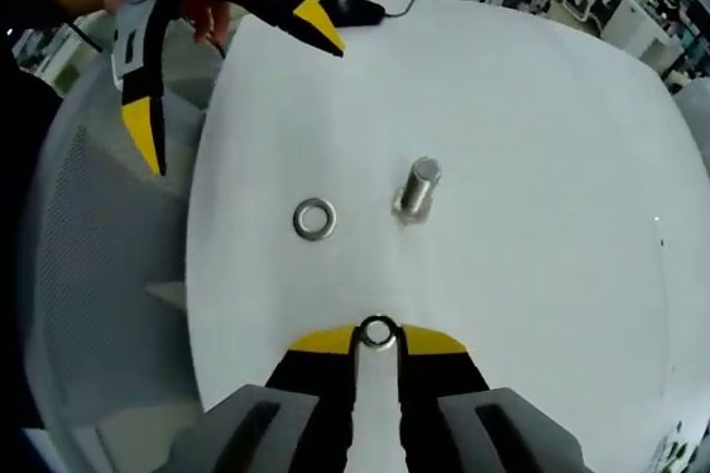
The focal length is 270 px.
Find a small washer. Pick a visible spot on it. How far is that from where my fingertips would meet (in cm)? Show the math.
Where the fingertips would meet: at (374, 333), depth ≈ 12.5 cm
Small washer: at (311, 204), depth ≈ 22.1 cm
Forward = object depth - fingertip depth = 22.1 - 12.5 = 9.6 cm
Right of the fingertips ≈ -5.0 cm
Down from the fingertips ≈ -6.7 cm
Straight-line distance = sqrt(forward^2 + right^2 + down^2) = sqrt(9.6^2 + (-5.0)^2 + (-6.7)^2) = 12.7 cm
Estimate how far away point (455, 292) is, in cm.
19.7
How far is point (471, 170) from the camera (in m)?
0.233
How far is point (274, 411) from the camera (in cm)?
4.8
